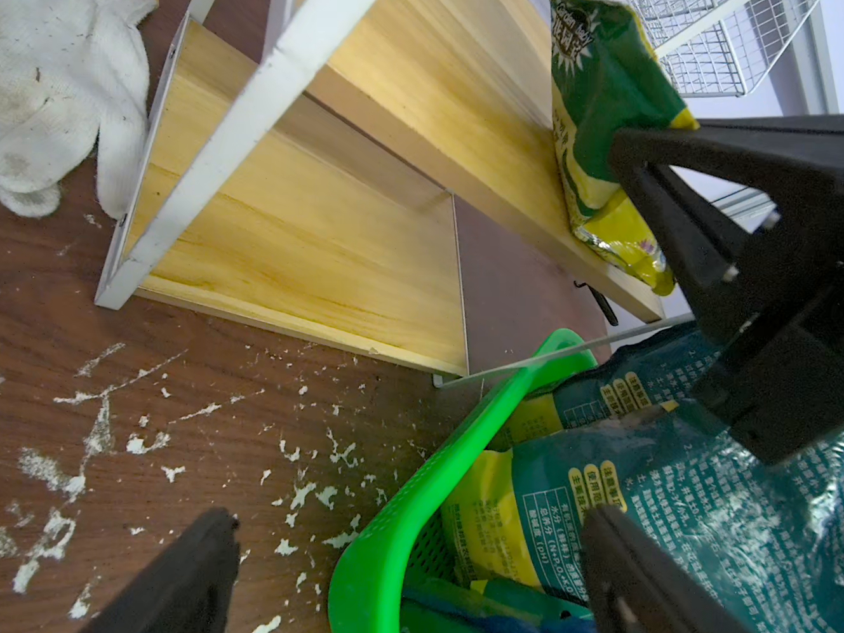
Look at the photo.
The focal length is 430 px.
Looking down from my wrist, is the white glove at (40, 46) off to my left? True or false?
true
How far from the tips of my gripper is the green basket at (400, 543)?
Something like 5.5 inches.
Relative to my fingertips, how far to the side is the green packet at (611, 91)?
About 3.0 inches to the right, I think.
What forward advance puts the fingertips level with the white glove at (40, 46)?
Estimated 8.3 inches.
Where along the depth axis is the green packet at (611, 91), counting from the camera?
About 6.1 inches.
